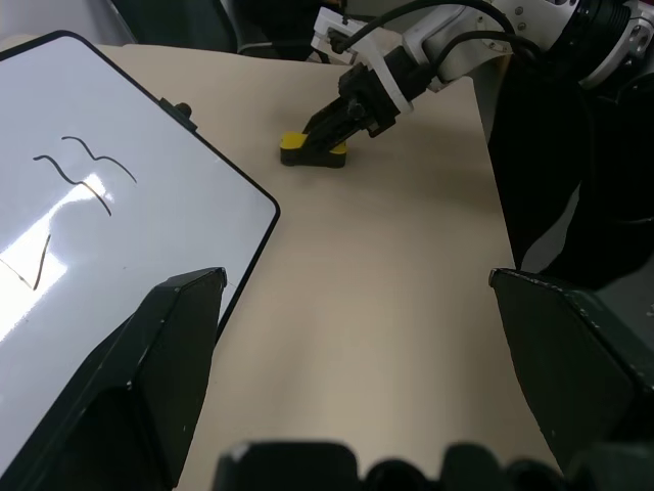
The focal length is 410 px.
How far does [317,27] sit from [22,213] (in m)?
0.26

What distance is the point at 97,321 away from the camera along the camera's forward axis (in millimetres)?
214

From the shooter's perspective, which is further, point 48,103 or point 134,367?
point 48,103

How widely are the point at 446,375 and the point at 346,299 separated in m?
0.08

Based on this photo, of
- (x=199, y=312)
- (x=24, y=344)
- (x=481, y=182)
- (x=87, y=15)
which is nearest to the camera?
(x=199, y=312)

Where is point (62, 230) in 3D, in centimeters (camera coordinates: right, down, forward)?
(-14.5, -1.0, 22.0)

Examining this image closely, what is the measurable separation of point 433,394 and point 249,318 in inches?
5.04

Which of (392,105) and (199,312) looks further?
(392,105)

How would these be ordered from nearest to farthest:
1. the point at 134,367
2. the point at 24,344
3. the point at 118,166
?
the point at 134,367, the point at 24,344, the point at 118,166

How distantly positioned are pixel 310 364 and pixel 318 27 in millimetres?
269

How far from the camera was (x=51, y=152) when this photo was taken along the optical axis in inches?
9.07

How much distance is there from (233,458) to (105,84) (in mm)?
292

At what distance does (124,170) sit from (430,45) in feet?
0.79

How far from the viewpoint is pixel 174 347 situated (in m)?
0.07

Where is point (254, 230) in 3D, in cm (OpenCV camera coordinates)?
(-5.6, -1.4, 31.9)

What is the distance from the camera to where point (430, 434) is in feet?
0.73

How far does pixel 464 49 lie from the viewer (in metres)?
0.30

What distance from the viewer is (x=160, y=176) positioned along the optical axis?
0.910ft

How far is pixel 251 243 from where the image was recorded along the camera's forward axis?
312 mm

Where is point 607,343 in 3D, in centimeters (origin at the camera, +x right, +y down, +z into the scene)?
(4.5, 1.5, 6.4)

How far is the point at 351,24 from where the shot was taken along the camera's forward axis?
32.7cm

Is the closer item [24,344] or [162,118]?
[24,344]

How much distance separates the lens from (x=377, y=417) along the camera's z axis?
230 mm
